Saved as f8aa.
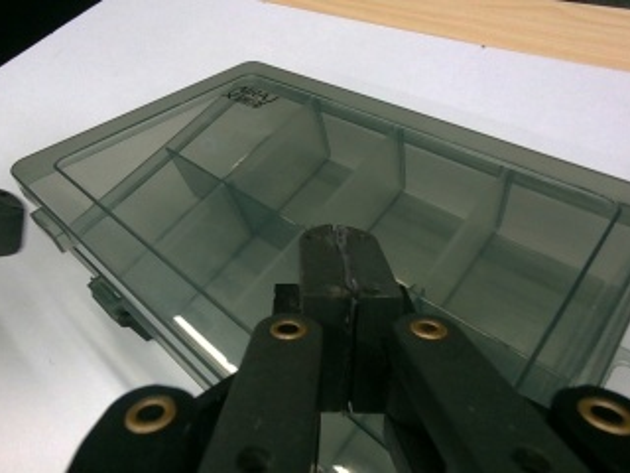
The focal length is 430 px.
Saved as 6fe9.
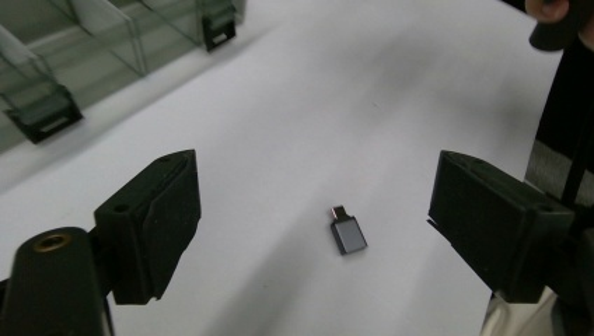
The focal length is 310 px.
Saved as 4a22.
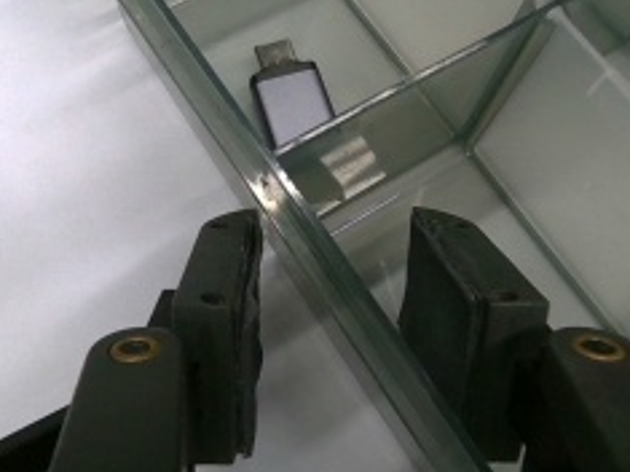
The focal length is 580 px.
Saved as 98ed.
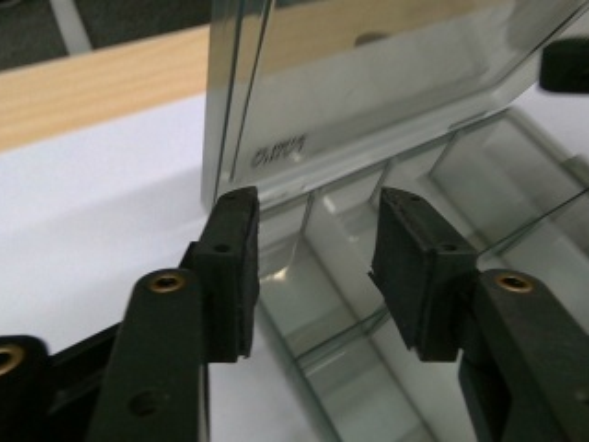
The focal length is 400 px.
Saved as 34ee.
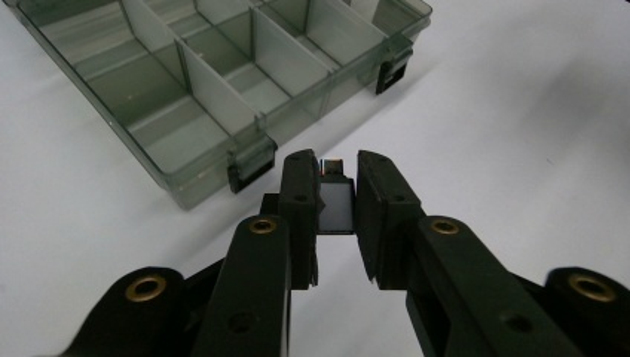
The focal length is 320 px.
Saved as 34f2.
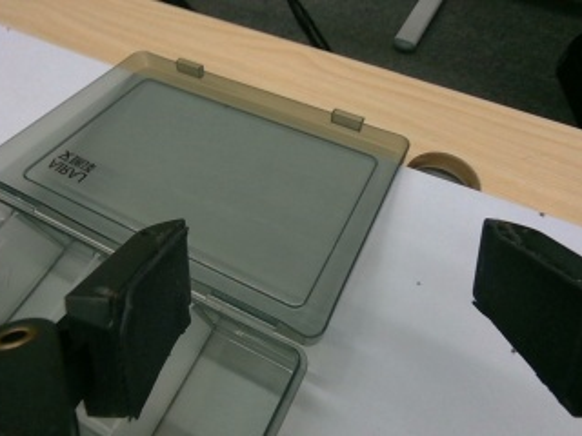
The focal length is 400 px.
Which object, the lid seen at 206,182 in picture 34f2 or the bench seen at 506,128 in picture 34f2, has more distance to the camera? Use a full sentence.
Of the lid seen at 206,182 in picture 34f2 and the bench seen at 506,128 in picture 34f2, the one farther from the camera is the bench.
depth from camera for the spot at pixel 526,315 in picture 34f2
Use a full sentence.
The depth of the spot at pixel 526,315 in picture 34f2 is 79 millimeters.
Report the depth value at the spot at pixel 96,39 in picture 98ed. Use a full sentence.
Looking through the camera, the spot at pixel 96,39 in picture 98ed is about 1243 millimeters away.
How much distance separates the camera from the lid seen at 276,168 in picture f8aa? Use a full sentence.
Measured from the camera, the lid seen at 276,168 in picture f8aa is 211 millimeters away.
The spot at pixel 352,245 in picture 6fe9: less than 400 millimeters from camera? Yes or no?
yes
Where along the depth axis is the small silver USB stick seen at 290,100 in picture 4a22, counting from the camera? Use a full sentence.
The small silver USB stick seen at 290,100 in picture 4a22 sits 117 millimeters from the camera.
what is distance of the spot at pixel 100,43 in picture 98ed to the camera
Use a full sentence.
The spot at pixel 100,43 in picture 98ed sits 1236 millimeters from the camera.
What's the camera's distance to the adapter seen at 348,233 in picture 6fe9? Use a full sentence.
The range from the camera to the adapter seen at 348,233 in picture 6fe9 is 165 millimeters.
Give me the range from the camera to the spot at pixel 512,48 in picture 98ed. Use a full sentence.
The camera is separated from the spot at pixel 512,48 in picture 98ed by 206 millimeters.
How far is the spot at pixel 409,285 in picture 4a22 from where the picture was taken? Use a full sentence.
The camera is separated from the spot at pixel 409,285 in picture 4a22 by 91 millimeters.
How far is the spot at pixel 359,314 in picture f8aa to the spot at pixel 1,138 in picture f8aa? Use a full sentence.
The Euclidean distance from the spot at pixel 359,314 in picture f8aa to the spot at pixel 1,138 in picture f8aa measures 370 millimeters.
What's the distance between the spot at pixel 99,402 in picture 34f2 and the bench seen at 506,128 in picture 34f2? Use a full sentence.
The spot at pixel 99,402 in picture 34f2 and the bench seen at 506,128 in picture 34f2 sit about 293 millimeters from each other.
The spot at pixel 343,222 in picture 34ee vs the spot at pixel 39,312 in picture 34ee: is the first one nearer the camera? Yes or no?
yes
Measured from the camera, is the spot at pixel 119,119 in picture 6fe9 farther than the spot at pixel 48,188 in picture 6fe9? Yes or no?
yes
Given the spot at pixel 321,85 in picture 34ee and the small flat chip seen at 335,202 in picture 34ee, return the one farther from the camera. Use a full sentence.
Out of the spot at pixel 321,85 in picture 34ee and the small flat chip seen at 335,202 in picture 34ee, the one further from the camera is the spot at pixel 321,85 in picture 34ee.
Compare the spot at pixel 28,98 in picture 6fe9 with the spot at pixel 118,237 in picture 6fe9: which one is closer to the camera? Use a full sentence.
Of the two, the spot at pixel 28,98 in picture 6fe9 and the spot at pixel 118,237 in picture 6fe9, the one nearest the camera is the spot at pixel 118,237 in picture 6fe9.
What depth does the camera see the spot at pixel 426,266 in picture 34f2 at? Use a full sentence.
The spot at pixel 426,266 in picture 34f2 appears at a camera distance of 204 millimeters.
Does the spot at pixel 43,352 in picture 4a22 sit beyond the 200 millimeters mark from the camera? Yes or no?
no
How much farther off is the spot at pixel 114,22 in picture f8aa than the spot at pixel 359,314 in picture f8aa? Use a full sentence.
Along the optical axis, the spot at pixel 114,22 in picture f8aa is offset behind the spot at pixel 359,314 in picture f8aa by 332 millimeters.
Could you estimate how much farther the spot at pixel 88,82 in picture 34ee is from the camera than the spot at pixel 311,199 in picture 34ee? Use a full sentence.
The distance from the camera to the spot at pixel 88,82 in picture 34ee minus the distance to the spot at pixel 311,199 in picture 34ee comes out to 64 millimeters.
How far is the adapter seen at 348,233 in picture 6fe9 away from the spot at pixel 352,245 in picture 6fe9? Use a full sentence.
The actual distance between the adapter seen at 348,233 in picture 6fe9 and the spot at pixel 352,245 in picture 6fe9 is close to 7 millimeters.
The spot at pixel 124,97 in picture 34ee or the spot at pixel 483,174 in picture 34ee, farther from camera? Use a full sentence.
Between the spot at pixel 124,97 in picture 34ee and the spot at pixel 483,174 in picture 34ee, the more distant from the lens is the spot at pixel 483,174 in picture 34ee.
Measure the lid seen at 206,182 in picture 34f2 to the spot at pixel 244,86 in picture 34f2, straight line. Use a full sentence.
The lid seen at 206,182 in picture 34f2 and the spot at pixel 244,86 in picture 34f2 are 77 millimeters apart.
